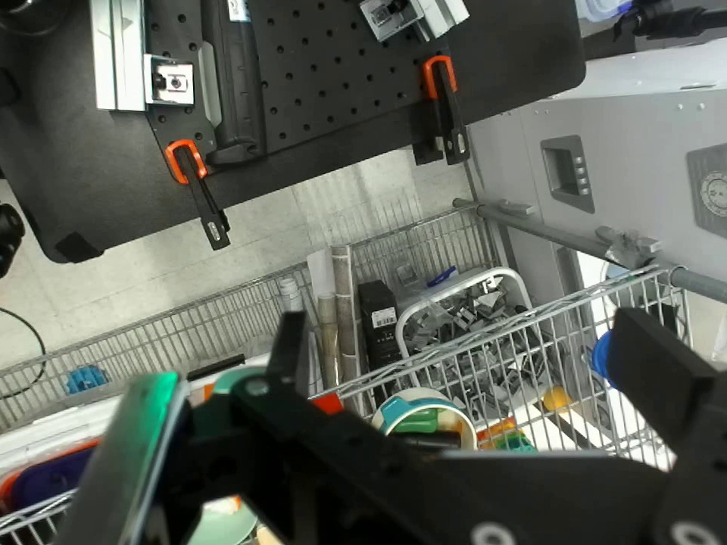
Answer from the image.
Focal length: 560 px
<question>Need the farther of the point at x=327, y=235 and the point at x=146, y=33 from the camera.</question>
<answer>the point at x=327, y=235</answer>
<question>Could you estimate how far the point at x=288, y=151 is from the camera?</question>
<answer>about 22.4 in</answer>
<question>Estimate the distance between the camera and the point at x=503, y=94.</question>
<answer>about 23.5 in</answer>
<question>what depth is the point at x=605, y=487 at</question>
<answer>about 3.5 in</answer>
<question>Work out how far the point at x=109, y=401 is from the camera's viewpoint.</question>
<answer>about 41.4 in</answer>
